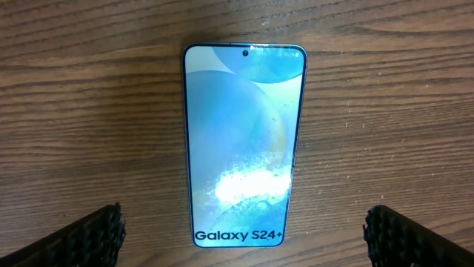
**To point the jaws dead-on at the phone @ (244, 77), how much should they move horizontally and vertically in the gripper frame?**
Move 0.5 centimetres right and 3.8 centimetres up.

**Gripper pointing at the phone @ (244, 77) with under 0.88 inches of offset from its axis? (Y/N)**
N.

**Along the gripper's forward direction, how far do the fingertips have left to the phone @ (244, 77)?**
Around 7.6 centimetres forward.

